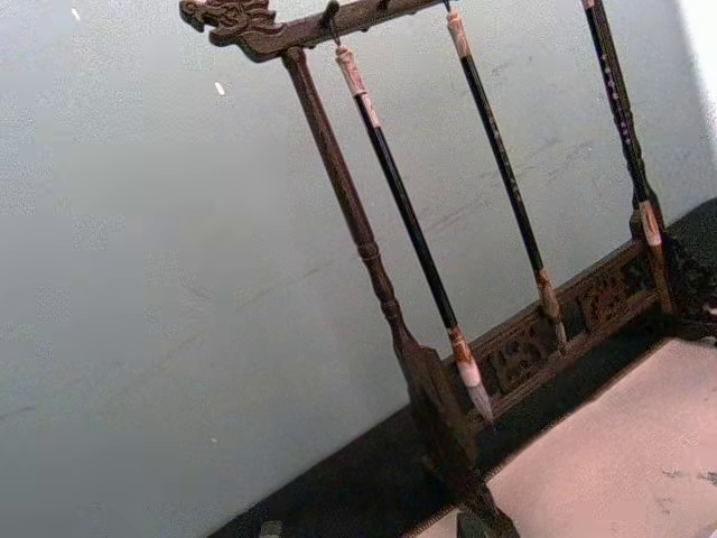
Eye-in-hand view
Looking through the camera, the surface at (x=215, y=508) is about 41.7 cm away.
Looking through the camera, the surface at (x=411, y=214) is about 27.0 cm away.
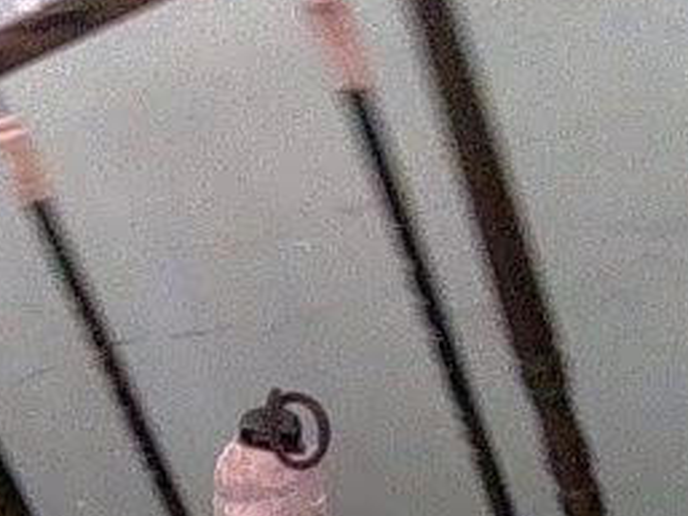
Looking through the camera, the surface at (x=426, y=490) is about 53.3 cm away.
Looking through the camera, the surface at (x=534, y=135) is about 43.8 cm away.
